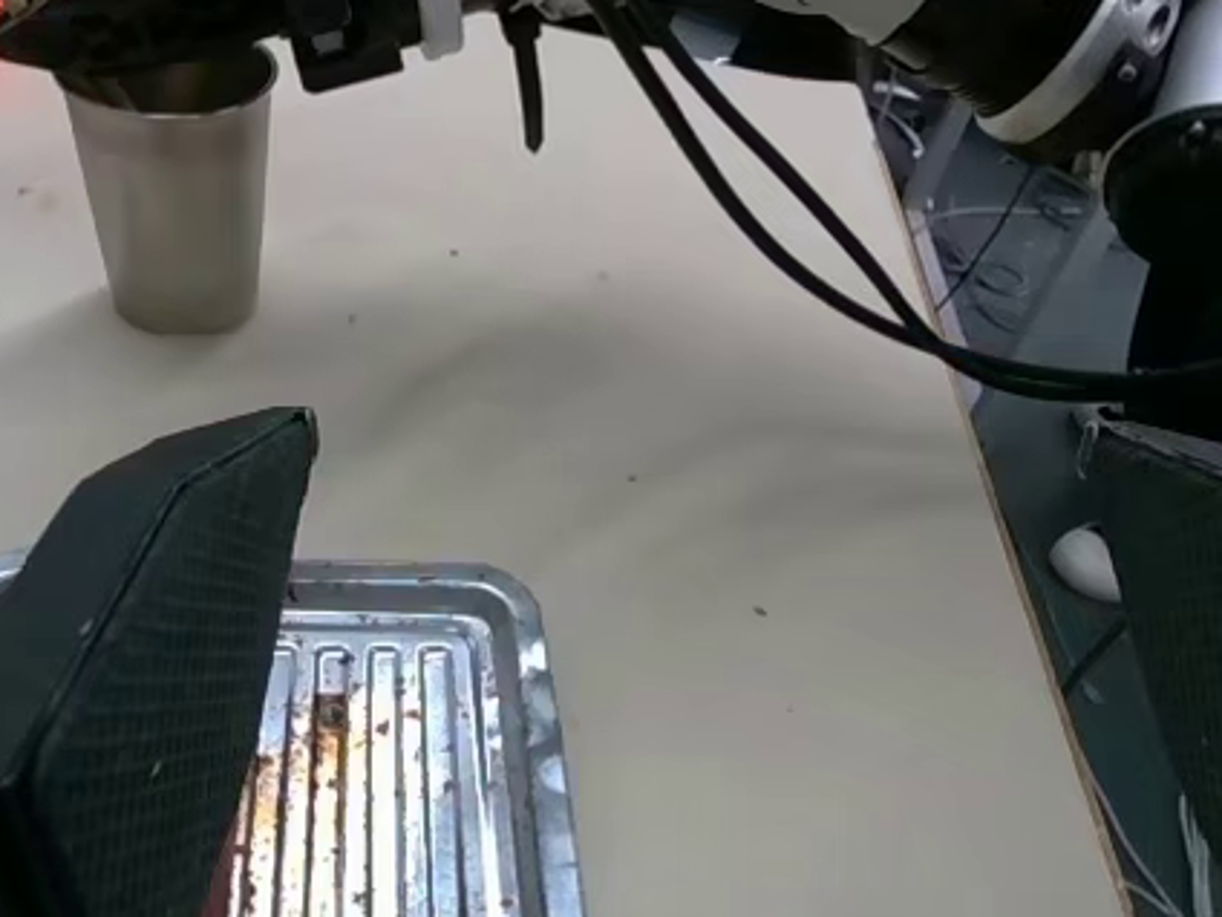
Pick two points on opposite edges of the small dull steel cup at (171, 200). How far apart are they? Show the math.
Actual size: about 5.0 cm
Edge pixels: (92, 214), (263, 184)
Apparent size = sqrt((263 - 92)^2 + (214 - 184)^2) = 174 px
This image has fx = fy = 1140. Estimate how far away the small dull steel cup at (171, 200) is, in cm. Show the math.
Depth = focal length * actual size / apparent size = 1140 * 5.0 / 174 = 32.8 cm
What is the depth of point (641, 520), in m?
0.338
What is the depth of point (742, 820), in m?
0.262
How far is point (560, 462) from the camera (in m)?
0.350
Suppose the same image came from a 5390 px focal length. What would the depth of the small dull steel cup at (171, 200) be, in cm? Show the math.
Depth = focal length * actual size / apparent size = 5390 * 5.0 / 174 = 154.9 cm
